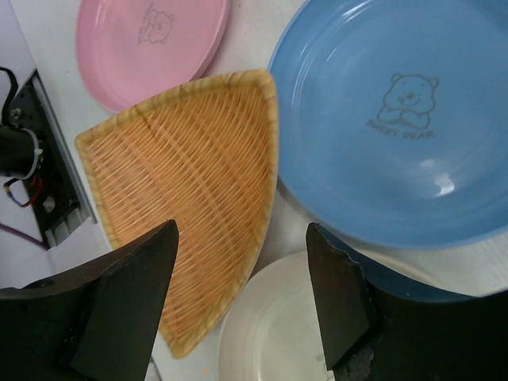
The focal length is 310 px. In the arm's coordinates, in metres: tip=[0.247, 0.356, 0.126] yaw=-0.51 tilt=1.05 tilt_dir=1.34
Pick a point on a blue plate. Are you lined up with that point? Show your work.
Blue plate: pixel (397, 119)
Where the gripper would land, going straight down: (305, 228)
Gap right in the image ≈ 0.069 m
Gap up in the image ≈ 0.078 m
Image right, in the arm's axes = (cos(yaw), sin(yaw)) = (cos(-0.51), sin(-0.51)) = (0.873, -0.488)
Image up, in the arm's axes = (-sin(yaw), cos(yaw)) = (0.488, 0.873)
Move = gap right × image right + gap up × image up = 0.069 × (0.873, -0.488) + 0.078 × (0.488, 0.873) = (0.098, 0.034) m
New position = tip + move = (0.247, 0.356) + (0.098, 0.034) = (0.345, 0.390) m
Length of the move = √(0.098² + 0.034²) = 0.104 m
Lined up (within 0.02 m)? 0.104 ≥ 0.02, so no
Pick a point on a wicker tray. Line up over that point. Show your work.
Wicker tray: pixel (190, 182)
Where the gripper would land, going straight down: (305, 228)
Gap right in the image ≈ -0.107 m
Gap up in the image ≈ 0.041 m
Image right, in the arm's axes = (cos(yaw), sin(yaw)) = (cos(-0.51), sin(-0.51)) = (0.873, -0.488)
Image up, in the arm's axes = (-sin(yaw), cos(yaw)) = (0.488, 0.873)
Move = gap right × image right + gap up × image up = -0.107 × (0.873, -0.488) + 0.041 × (0.488, 0.873) = (-0.073, 0.088) m
New position = tip + move = (0.247, 0.356) + (-0.073, 0.088) = (0.174, 0.444) m
Length of the move = √((-0.073)² + 0.088²) = 0.114 m
Lined up before the move (within 0.02 m)? 0.114 ≥ 0.02, so no
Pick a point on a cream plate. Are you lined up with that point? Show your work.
Cream plate: pixel (278, 333)
Where the gripper would land, going straight down: (305, 228)
Gap right in the image ≈ -0.025 m
Gap up in the image ≈ -0.084 m
Image right, in the arm's axes = (cos(yaw), sin(yaw)) = (cos(-0.51), sin(-0.51)) = (0.873, -0.488)
Image up, in the arm's axes = (-sin(yaw), cos(yaw)) = (0.488, 0.873)
Move = gap right × image right + gap up × image up = -0.025 × (0.873, -0.488) + (-0.084) × (0.488, 0.873) = (-0.063, -0.061) m
New position = tip + move = (0.247, 0.356) + (-0.063, -0.061) = (0.184, 0.295) m
Length of the move = √((-0.063)² + (-0.061)²) = 0.088 m
Lined up (within 0.02 m)? 0.088 ≥ 0.02, so no
